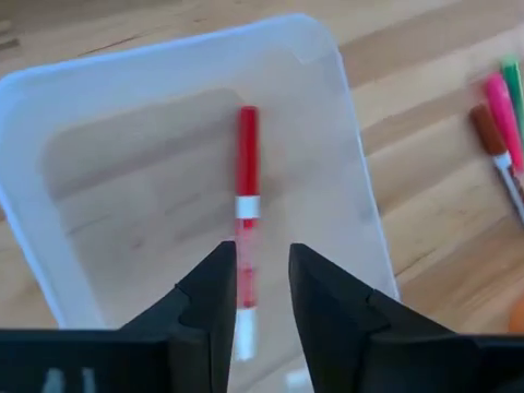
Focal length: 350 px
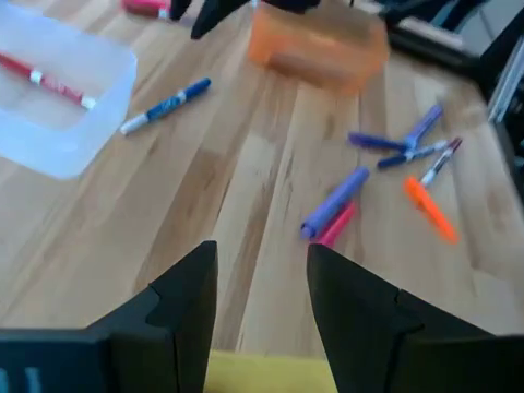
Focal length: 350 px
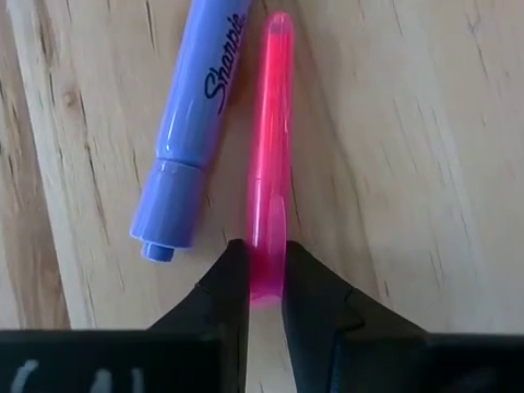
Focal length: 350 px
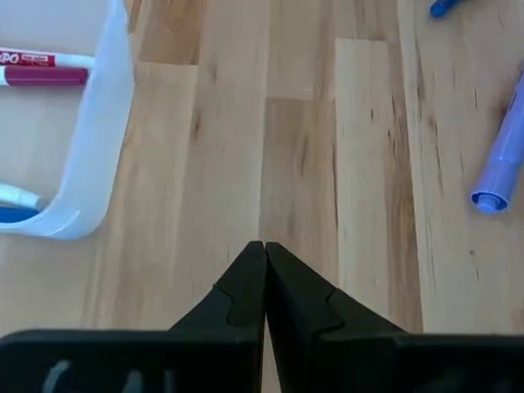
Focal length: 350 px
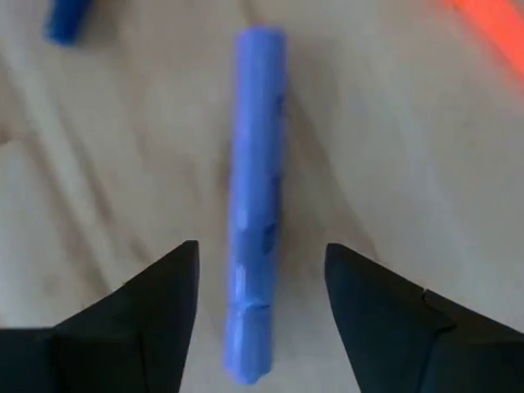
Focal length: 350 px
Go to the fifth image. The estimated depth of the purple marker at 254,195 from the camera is 116 mm.
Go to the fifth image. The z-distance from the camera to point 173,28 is 128 mm.
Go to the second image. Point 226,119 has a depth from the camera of 408 mm.
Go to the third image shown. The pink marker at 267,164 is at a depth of 97 mm.
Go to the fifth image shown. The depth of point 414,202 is 134 mm.
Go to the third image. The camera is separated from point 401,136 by 107 mm.
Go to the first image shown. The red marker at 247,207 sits 183 mm from the camera.
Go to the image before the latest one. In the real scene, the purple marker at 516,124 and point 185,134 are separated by 194 mm, point to point.
